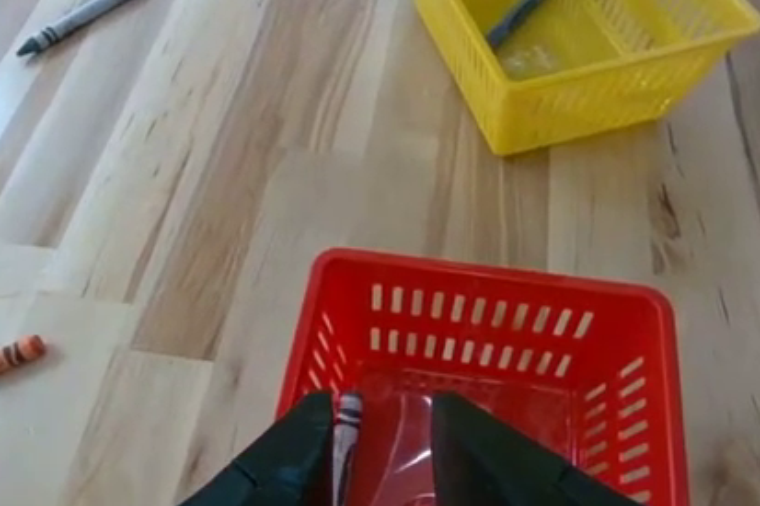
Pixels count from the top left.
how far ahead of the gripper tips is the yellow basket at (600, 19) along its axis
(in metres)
0.259
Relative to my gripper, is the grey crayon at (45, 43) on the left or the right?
left
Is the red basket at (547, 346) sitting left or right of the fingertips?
right
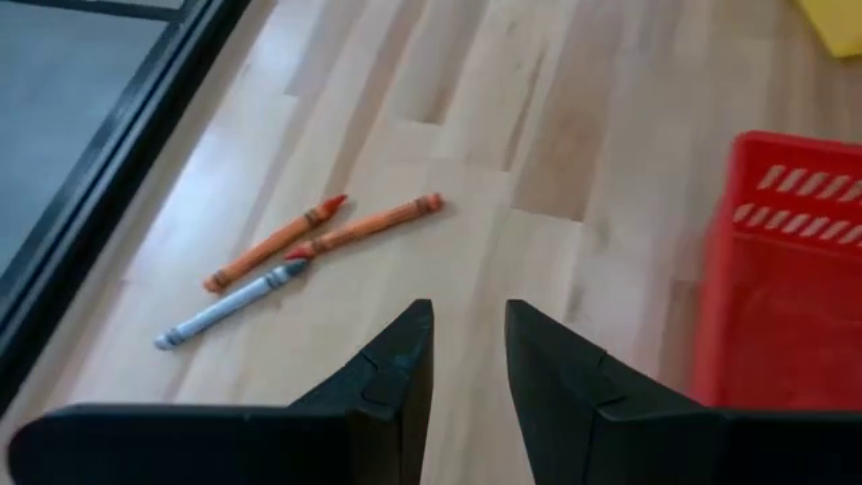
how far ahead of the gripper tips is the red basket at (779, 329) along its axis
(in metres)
0.069
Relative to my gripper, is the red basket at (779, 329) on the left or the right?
right
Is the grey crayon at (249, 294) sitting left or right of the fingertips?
left
